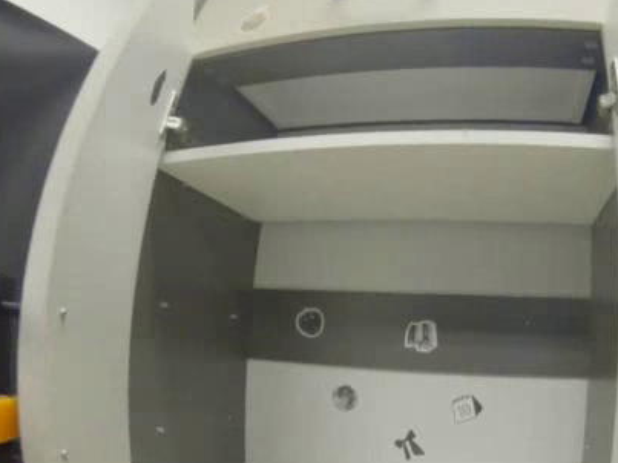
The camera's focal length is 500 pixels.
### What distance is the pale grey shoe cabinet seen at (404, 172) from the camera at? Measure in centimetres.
around 51.9 cm

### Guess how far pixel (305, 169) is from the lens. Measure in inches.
around 21.3 in

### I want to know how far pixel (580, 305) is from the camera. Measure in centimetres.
around 59.8 cm

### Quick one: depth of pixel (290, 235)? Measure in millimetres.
around 798 mm

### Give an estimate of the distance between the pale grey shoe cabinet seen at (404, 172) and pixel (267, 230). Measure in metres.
around 0.352 m

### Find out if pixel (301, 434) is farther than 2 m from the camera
no

